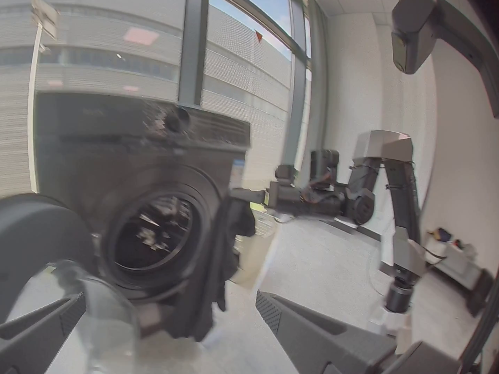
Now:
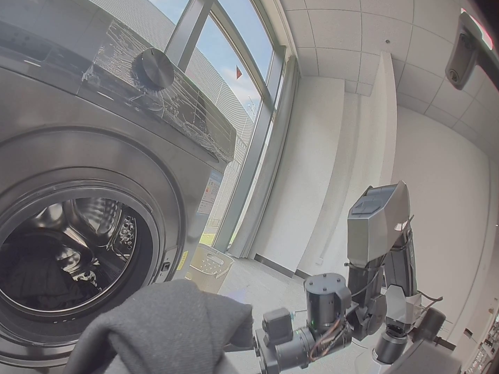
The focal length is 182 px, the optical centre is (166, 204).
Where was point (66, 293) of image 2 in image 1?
[149, 257]
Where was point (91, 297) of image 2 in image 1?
[165, 257]
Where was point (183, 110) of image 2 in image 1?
[201, 133]
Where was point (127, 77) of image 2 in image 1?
[162, 133]
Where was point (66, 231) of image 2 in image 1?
[141, 216]
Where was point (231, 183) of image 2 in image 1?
[278, 144]
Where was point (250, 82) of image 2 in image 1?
[274, 39]
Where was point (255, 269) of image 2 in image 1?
[313, 227]
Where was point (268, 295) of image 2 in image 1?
[325, 253]
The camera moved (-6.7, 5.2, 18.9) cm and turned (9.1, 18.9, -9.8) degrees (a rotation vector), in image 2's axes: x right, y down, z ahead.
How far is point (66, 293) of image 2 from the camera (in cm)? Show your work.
Match in image 1: (149, 257)
Lens distortion: too large to triangulate
Depth by eye ≈ 38.2 cm
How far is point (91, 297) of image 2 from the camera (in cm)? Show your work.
Match in image 1: (165, 257)
Lens distortion: too large to triangulate
Depth by eye ≈ 40.1 cm
